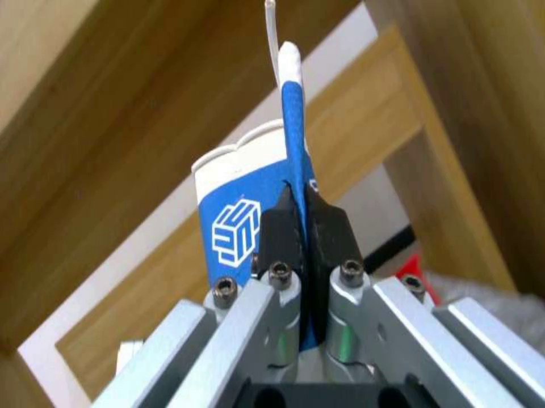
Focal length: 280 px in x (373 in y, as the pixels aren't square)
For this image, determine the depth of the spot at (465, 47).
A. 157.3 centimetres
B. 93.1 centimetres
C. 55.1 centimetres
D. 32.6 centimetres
D.
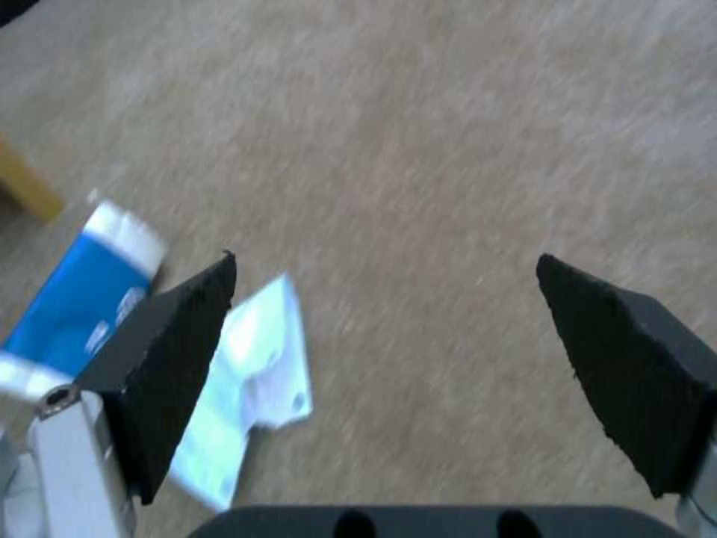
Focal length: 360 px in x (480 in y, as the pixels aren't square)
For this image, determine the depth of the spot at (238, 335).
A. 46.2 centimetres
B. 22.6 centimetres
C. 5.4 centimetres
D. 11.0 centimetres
B.
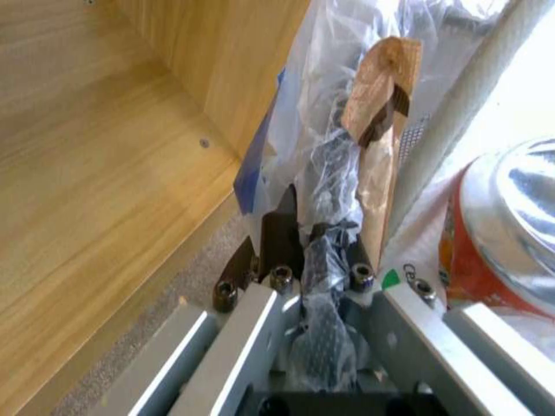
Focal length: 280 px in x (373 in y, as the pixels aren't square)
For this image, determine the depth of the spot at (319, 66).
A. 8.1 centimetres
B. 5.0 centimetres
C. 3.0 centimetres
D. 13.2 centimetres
D.
